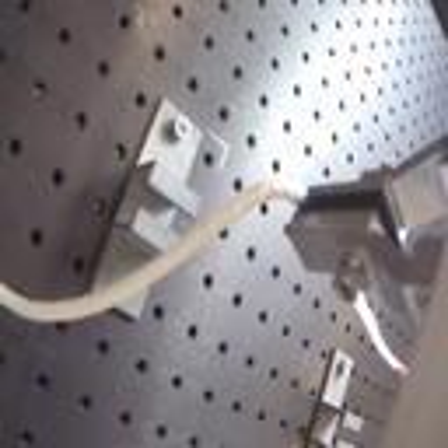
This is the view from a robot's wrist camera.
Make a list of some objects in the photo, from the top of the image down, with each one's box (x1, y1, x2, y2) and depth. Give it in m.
1. gray metal bracket: [91, 98, 203, 318], 0.160 m
2. gray metal bracket: [304, 350, 354, 448], 0.269 m

